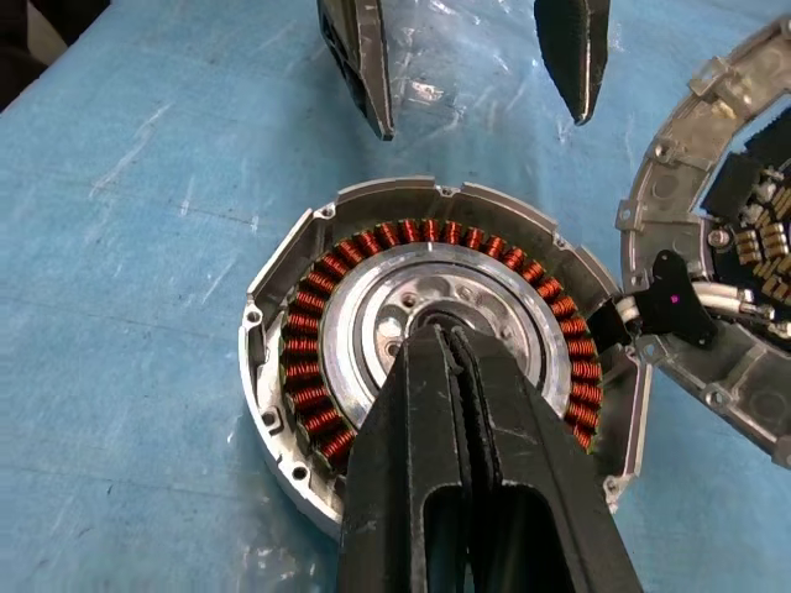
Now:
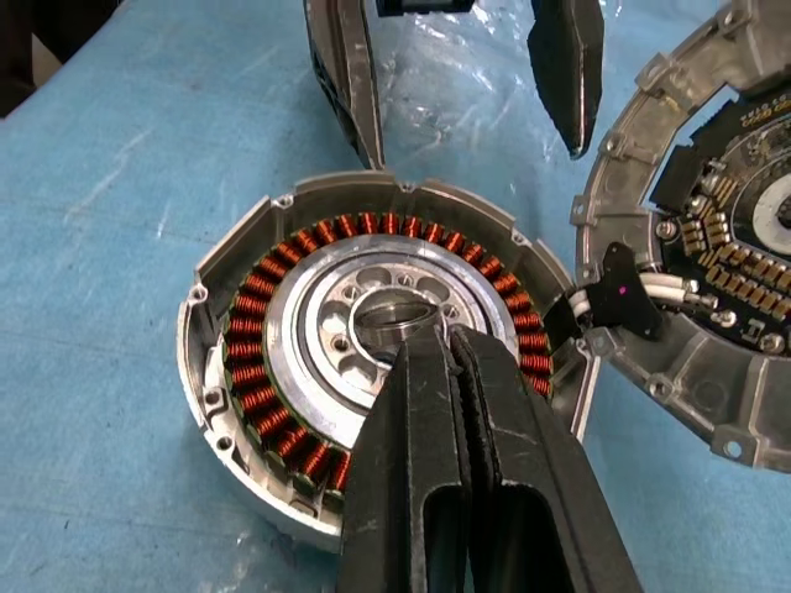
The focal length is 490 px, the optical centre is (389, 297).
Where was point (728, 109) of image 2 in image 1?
[787, 117]
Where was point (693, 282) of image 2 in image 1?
[748, 292]
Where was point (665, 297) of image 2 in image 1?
[720, 307]
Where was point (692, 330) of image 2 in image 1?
[749, 341]
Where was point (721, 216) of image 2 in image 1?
[779, 227]
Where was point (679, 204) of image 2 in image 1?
[733, 213]
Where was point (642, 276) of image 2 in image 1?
[694, 285]
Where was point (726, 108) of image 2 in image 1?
[785, 115]
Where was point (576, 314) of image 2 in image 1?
[624, 320]
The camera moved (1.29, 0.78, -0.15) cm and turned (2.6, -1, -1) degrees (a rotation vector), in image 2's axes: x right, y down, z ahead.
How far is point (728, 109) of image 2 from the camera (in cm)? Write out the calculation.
Match in image 1: (787, 117)
Lens distortion: small
Corrected for the turn = (787, 117) rotated by (-2.6, 1, 1) degrees = (798, 146)
Shift in x = 798 - 728 = 70 px
Pixels from centre = 798 - 389 = 409 px
Depth = (focal length × move right - pixels from centre × move ahead) / shift = (490 × 1.29 - 409 × (-0.15)) / 70 = (632.1 - (-61.35)) / 70 = 693.45 / 70 = 9.9 cm
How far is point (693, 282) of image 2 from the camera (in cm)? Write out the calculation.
Match in image 1: (748, 292)
Lens distortion: small
Corrected for the turn = (748, 292) rotated by (-2.6, 1, 1) degrees = (761, 321)
Shift in x = 761 - 693 = 68 px
Pixels from centre = 761 - 389 = 372 px
Depth = (focal length × move right - pixels from centre × move ahead) / shift = (490 × 1.29 - 372 × (-0.15)) / 68 = (632.1 - (-55.8)) / 68 = 687.9 / 68 = 10.1 cm
